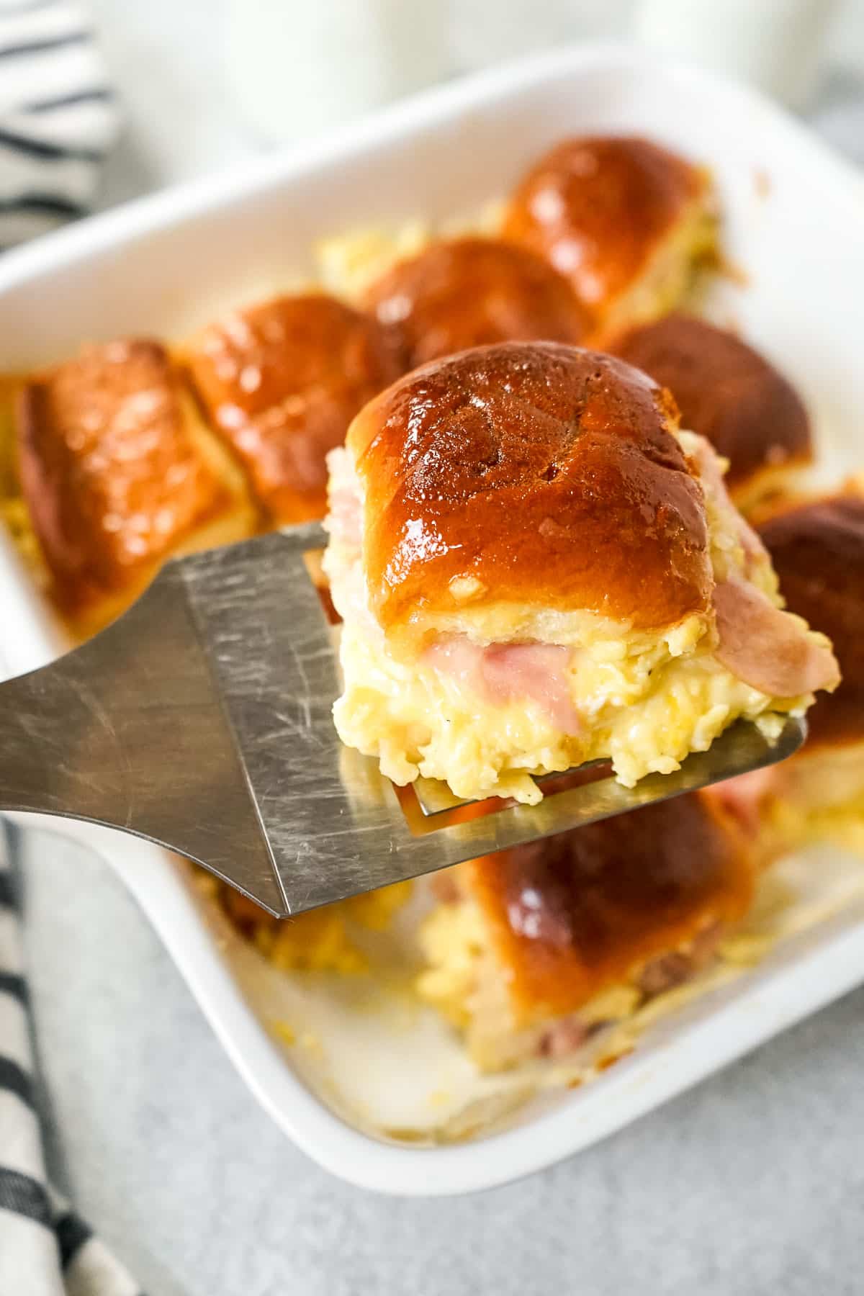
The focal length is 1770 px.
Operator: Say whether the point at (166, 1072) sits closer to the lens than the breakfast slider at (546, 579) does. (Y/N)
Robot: N.
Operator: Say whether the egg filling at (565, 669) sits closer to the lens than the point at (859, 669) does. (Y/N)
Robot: Y.
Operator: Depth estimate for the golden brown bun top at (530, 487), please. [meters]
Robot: Approx. 0.270 m.
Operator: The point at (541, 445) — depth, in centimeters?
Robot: Approx. 27.3 cm.
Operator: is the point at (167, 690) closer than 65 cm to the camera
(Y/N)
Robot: Y.
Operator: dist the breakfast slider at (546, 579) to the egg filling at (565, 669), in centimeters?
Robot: Approx. 1.6 cm.
